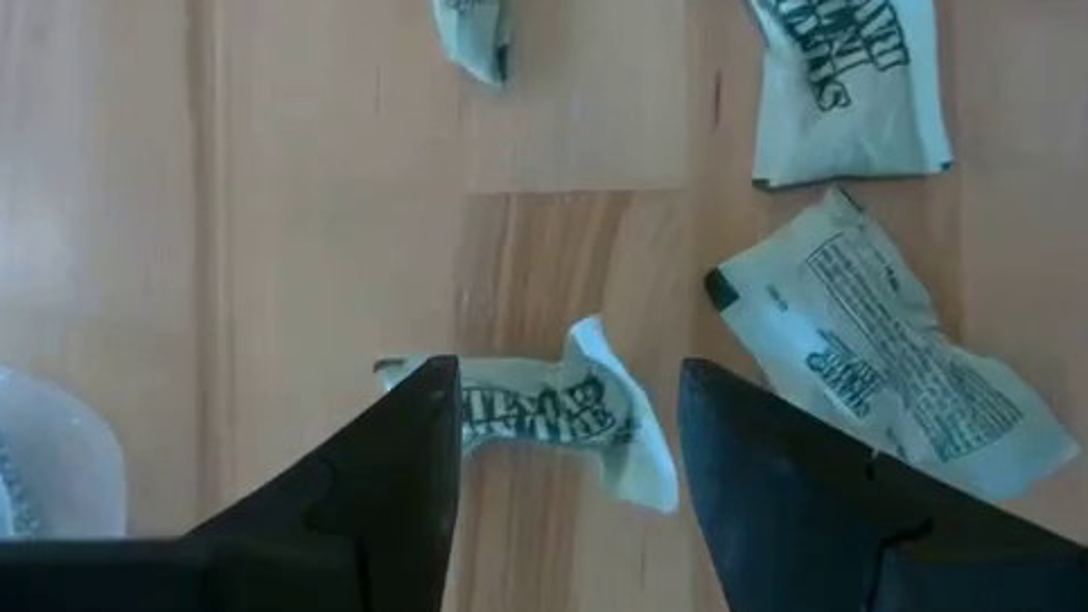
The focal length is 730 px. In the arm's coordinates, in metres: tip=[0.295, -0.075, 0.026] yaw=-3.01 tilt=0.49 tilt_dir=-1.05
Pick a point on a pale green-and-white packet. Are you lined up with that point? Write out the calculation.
Pale green-and-white packet: pixel (818, 296)
Spot straight below the gripper: (584, 382)
Error right in the picture ≈ 0.039 m
Error up in the picture ≈ 0.014 m
Picture right, in the arm's axes = (cos(yaw), sin(yaw)) = (cos(-3.01), sin(-3.01)) = (-0.991, -0.131)
Picture up, in the arm's axes = (-sin(yaw), cos(yaw)) = (0.131, -0.991)
Move = error right · picture right + error up · picture up = 0.039 · (-0.991, -0.131) + 0.014 · (0.131, -0.991) = (-0.037, -0.019) m
New position = tip + move = (0.295, -0.075) + (-0.037, -0.019) = (0.258, -0.094) m
Length of the move = √((-0.037)² + (-0.019)²) = 0.042 m
Lined up (within 0.02 m)? 0.042 ≥ 0.02, so no
